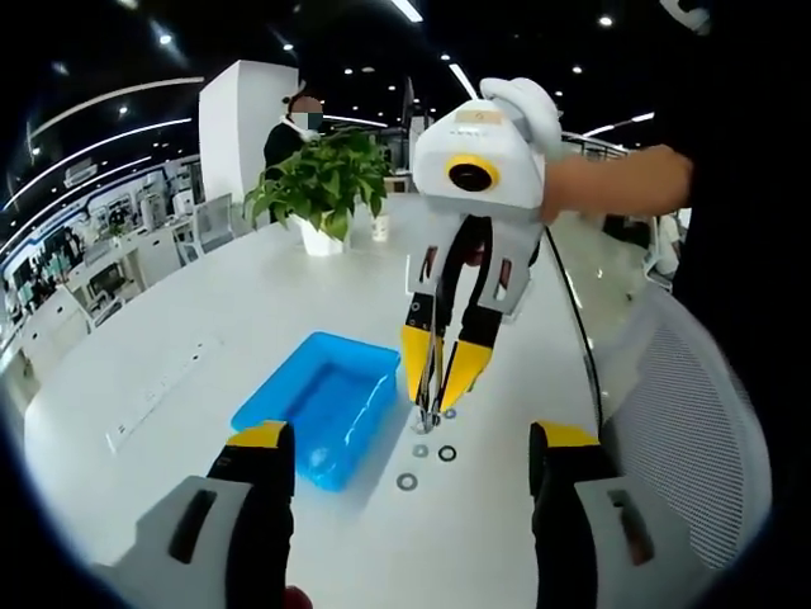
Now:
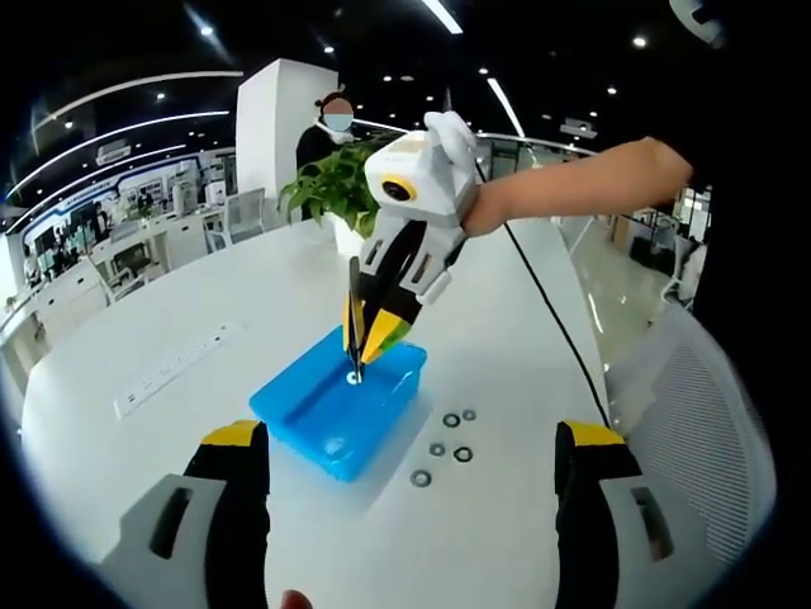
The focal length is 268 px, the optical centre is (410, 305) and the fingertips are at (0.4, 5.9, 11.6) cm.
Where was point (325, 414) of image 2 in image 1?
[307, 425]
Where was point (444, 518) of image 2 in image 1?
[433, 519]
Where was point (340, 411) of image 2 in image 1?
[322, 421]
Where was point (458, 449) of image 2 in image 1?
[441, 448]
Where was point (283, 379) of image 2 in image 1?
[262, 394]
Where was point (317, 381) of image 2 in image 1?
[296, 392]
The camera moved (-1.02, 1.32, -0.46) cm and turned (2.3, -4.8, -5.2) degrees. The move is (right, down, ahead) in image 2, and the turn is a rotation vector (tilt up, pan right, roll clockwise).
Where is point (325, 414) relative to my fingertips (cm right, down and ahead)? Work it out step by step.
Match in image 1: (307, 425)
Lens distortion: too large to triangulate
Estimated depth ≈ 26.9 cm
Right of the camera ≈ -9.5 cm
Down from the camera ≈ 12.0 cm
From the fingertips = (right, down, depth) − fingertips = (-9.5, 12.0, 26.9) − (0.4, 5.9, 11.6) = (-9.9, 6.1, 15.3) cm
Would the fingertips close on that exact spot? no
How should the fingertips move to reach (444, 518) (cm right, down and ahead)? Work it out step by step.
Match in image 1: (433, 519)
Lens distortion: too large to triangulate
Estimated depth ≈ 17.3 cm
Right of the camera ≈ 2.8 cm
Down from the camera ≈ 18.0 cm
From the fingertips = (right, down, depth) − fingertips = (2.8, 18.0, 17.3) − (0.4, 5.9, 11.6) = (2.4, 12.1, 5.7) cm
Would the fingertips close on that exact spot? no
